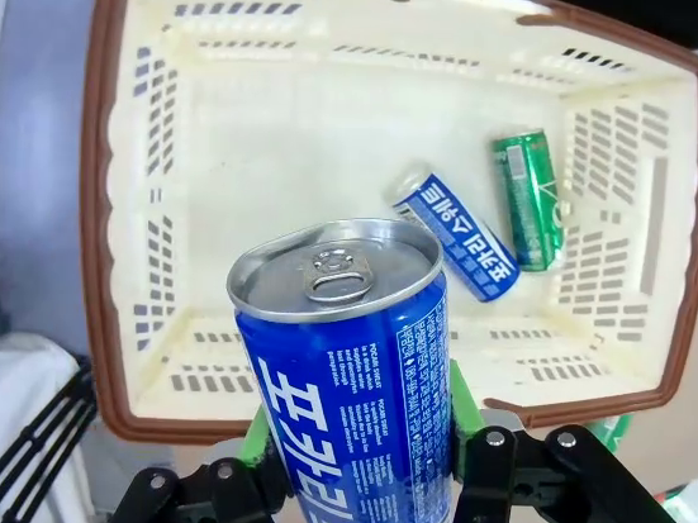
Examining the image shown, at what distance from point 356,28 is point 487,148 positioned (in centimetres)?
19.5

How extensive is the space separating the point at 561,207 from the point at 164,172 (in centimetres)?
37.0

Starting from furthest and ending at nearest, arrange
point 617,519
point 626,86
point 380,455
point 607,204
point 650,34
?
point 607,204 → point 626,86 → point 650,34 → point 380,455 → point 617,519

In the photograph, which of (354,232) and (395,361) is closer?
(395,361)

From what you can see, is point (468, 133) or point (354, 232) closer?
point (354, 232)

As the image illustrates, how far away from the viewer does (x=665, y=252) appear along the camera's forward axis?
29.0cm

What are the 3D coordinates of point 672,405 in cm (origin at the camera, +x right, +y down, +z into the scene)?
(47.4, 20.5, 53.2)

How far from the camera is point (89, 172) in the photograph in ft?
0.651

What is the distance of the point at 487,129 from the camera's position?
0.419m

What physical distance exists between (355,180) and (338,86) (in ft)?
0.287

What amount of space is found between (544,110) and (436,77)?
11.8 cm

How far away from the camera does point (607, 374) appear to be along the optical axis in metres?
0.320

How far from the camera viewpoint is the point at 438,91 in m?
0.408

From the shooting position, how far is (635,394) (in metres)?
0.278

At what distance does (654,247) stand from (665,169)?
0.202ft

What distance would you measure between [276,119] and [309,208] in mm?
86

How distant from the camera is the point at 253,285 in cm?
10.7

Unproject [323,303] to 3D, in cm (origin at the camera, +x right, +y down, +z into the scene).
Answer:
(-0.5, 0.9, 9.7)

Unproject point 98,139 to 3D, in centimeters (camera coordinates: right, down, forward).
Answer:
(-12.3, -6.1, 19.8)

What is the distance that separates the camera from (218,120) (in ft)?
1.278

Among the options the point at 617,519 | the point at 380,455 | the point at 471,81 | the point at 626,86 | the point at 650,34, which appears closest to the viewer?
the point at 617,519

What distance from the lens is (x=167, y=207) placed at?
1.106 ft

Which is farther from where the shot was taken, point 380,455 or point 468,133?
point 468,133
